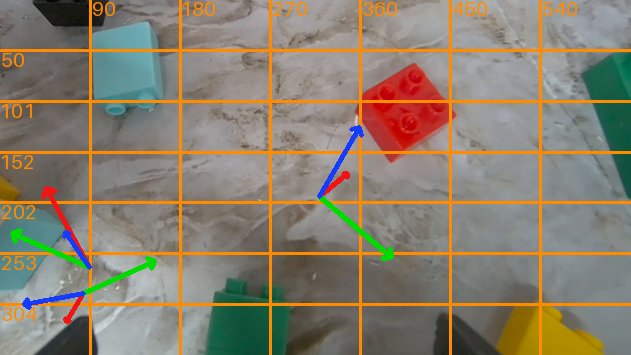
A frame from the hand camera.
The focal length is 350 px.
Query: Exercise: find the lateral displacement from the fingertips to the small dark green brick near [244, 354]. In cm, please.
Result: left: 0.9 centimetres
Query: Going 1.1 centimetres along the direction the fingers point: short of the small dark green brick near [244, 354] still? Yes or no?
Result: yes
